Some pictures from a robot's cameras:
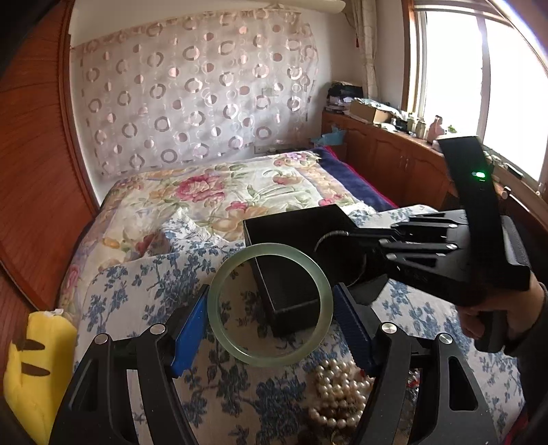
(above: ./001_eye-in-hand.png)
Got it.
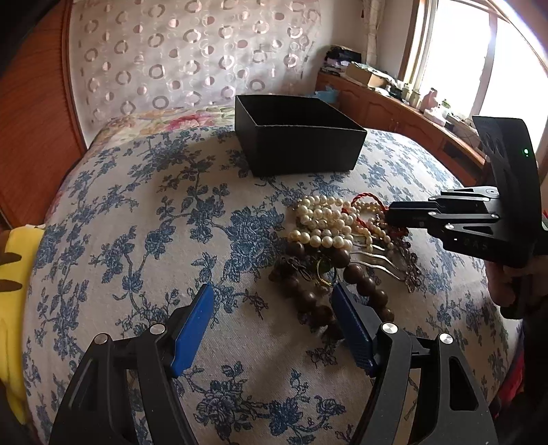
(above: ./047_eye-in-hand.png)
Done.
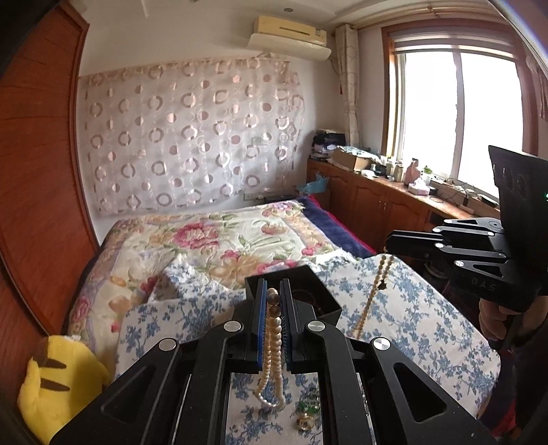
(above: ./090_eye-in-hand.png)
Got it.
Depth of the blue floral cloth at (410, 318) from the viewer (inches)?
13.2 in.
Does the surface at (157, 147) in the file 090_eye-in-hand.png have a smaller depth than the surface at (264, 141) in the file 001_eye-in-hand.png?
Yep.
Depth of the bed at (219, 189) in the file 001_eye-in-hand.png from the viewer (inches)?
40.3 in.
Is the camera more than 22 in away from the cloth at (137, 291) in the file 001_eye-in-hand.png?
Nope.
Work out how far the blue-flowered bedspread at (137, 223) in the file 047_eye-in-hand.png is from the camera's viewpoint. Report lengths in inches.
6.2 in.
